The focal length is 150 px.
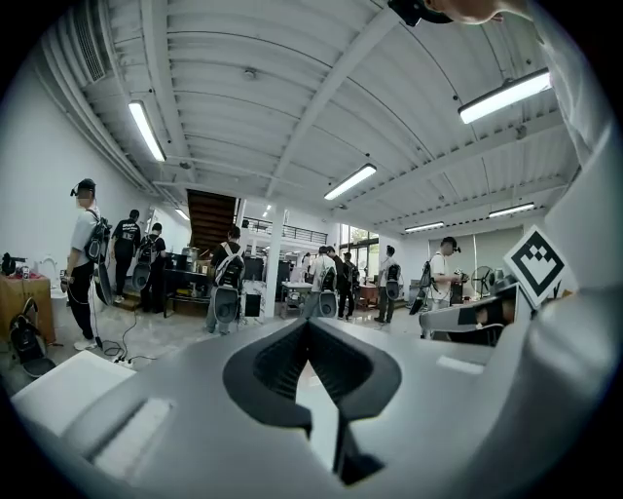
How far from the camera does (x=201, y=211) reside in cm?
338.5

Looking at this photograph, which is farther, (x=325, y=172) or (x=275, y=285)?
(x=275, y=285)

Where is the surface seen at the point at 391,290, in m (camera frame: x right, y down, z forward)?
(1.880, 1.005, 3.008)

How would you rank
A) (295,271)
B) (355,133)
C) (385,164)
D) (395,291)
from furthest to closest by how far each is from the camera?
(295,271) > (395,291) > (385,164) > (355,133)

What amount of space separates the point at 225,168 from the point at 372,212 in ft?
12.927

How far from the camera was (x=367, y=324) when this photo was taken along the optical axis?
3025 mm

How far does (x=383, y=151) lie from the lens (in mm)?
1827

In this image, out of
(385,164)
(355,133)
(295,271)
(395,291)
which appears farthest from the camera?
(295,271)

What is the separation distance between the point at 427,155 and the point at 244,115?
2.634 meters

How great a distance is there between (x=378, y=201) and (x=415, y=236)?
3.116m

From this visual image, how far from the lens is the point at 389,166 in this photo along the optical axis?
210.3cm

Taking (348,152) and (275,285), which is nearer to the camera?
(348,152)

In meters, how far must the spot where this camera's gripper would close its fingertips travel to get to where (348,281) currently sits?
3.376

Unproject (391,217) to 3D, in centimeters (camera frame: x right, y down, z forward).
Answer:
(265.1, -92.9, 430.1)

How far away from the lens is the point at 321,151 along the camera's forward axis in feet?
6.624

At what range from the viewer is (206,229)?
3.930 m

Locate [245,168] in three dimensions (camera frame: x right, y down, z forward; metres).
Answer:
(-1.207, -1.504, 2.486)

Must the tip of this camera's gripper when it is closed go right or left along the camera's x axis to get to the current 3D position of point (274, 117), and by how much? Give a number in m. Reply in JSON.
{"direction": "left", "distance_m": 0.429}

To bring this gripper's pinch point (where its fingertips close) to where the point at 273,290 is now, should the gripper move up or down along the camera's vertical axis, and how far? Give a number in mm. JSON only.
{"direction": "down", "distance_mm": 949}

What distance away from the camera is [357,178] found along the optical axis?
81.62 inches

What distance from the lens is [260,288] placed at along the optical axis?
270.6 cm

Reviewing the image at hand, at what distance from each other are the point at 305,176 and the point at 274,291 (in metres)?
2.556

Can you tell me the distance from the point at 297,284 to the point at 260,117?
10.578ft

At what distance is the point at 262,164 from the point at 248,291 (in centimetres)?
236.7

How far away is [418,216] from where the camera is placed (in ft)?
12.279

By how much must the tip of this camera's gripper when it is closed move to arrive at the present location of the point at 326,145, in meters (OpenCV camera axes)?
(0.248, -1.532, 1.784)

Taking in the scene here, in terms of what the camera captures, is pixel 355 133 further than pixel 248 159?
No
